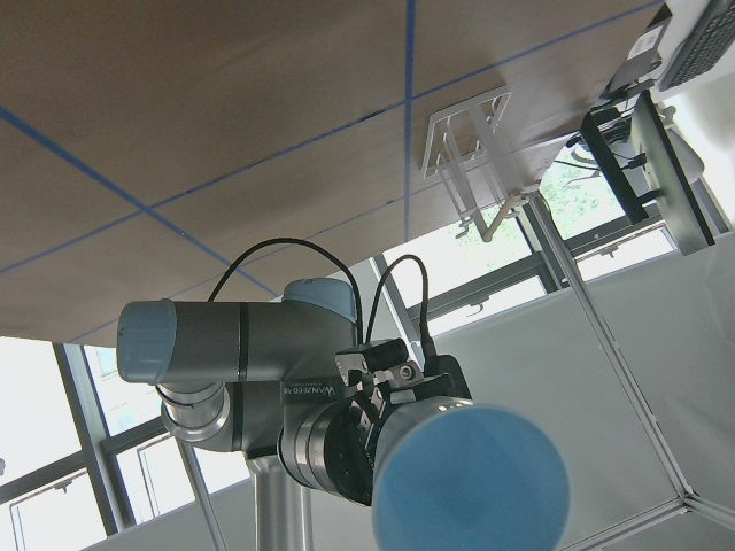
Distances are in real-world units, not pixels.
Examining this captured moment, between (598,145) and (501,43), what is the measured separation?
0.673 meters

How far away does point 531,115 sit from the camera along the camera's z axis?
989mm

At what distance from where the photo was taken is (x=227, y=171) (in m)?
0.732

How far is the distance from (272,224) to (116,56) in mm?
526

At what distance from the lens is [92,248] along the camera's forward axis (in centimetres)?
78.6

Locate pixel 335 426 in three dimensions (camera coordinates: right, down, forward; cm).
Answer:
(-2.8, 12.7, 45.8)

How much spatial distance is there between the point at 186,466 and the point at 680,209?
130.8 centimetres

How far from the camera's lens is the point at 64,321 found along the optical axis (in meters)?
1.029

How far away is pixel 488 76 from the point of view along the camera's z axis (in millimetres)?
775

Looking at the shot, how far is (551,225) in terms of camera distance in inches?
58.37

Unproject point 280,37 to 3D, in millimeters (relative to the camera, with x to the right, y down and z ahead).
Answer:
(-86, -237, 525)

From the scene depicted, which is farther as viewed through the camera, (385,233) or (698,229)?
(385,233)

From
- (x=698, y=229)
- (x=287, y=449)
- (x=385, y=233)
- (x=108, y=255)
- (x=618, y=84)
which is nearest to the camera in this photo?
(x=287, y=449)

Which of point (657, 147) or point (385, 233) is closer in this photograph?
point (657, 147)

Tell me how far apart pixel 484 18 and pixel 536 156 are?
664mm

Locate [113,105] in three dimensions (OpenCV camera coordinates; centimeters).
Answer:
(-24.8, -16.9, 52.0)

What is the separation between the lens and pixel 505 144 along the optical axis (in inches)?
42.13

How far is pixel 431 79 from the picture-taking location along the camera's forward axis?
28.34 inches

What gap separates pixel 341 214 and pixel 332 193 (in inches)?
5.03

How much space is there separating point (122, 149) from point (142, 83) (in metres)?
0.112

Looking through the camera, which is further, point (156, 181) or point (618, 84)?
point (618, 84)

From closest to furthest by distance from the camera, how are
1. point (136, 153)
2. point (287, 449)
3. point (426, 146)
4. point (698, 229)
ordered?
1. point (287, 449)
2. point (136, 153)
3. point (426, 146)
4. point (698, 229)

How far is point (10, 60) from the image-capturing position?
42.3 cm
